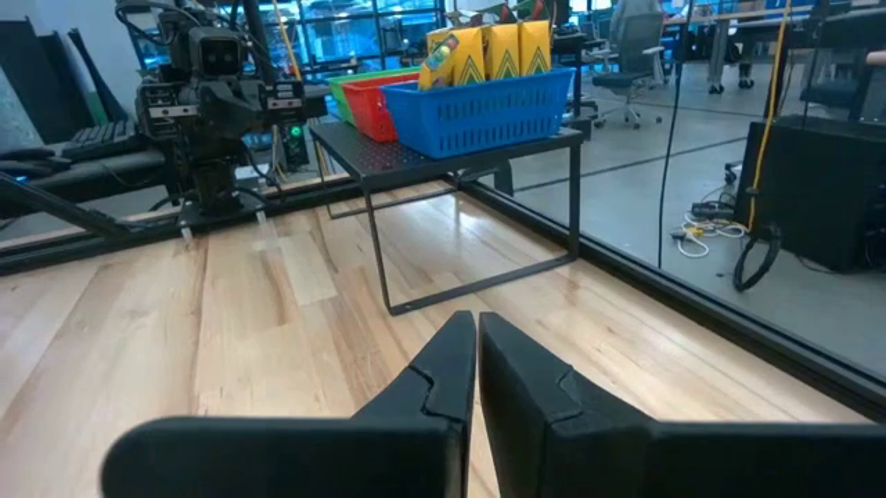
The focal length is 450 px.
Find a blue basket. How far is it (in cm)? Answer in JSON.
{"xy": [460, 119], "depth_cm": 36.3}
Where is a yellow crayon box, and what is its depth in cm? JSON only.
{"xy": [536, 28], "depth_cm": 37.6}
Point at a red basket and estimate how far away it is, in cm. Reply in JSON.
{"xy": [364, 94], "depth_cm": 44.5}
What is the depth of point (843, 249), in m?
1.904
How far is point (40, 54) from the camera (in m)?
4.243
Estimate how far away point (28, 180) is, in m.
0.832
